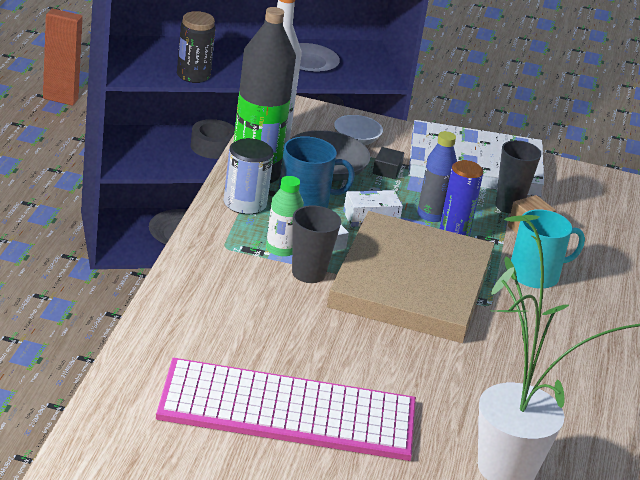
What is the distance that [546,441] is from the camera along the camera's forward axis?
213.7 centimetres

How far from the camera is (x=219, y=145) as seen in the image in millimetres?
3948

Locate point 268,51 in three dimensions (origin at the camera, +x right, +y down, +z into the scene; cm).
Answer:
(-8.5, -31.1, 263.3)

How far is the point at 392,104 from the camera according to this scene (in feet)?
13.073

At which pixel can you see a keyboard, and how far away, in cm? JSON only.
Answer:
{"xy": [288, 408], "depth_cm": 225.0}

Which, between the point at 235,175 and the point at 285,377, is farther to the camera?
the point at 235,175

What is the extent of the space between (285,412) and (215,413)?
0.099 m

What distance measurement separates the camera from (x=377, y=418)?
225.2cm

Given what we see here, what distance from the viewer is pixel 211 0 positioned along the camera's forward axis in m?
3.903

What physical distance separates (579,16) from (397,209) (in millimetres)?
3099

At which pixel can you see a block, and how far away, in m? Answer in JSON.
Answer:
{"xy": [388, 163], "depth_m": 2.823}

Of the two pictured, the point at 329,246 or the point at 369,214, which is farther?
the point at 369,214

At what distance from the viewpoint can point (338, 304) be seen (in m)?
2.479

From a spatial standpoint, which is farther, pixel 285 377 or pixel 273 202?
pixel 273 202

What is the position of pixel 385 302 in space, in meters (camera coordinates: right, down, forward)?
(0.101, 0.096, 2.461)

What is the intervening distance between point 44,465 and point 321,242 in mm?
601

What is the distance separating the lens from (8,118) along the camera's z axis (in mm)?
4519

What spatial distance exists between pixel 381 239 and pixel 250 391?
0.447m

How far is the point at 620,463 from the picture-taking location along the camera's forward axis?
2.265 meters
